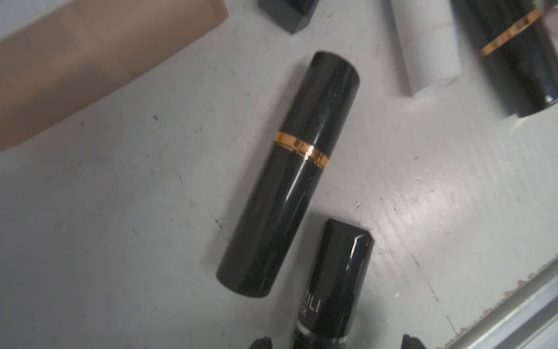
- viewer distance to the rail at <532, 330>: 9.7 centimetres.
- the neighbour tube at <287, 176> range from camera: 8.7 centimetres.
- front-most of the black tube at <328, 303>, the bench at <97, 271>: The black tube.
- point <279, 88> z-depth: 10.6 centimetres.
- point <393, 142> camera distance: 10.3 centimetres.
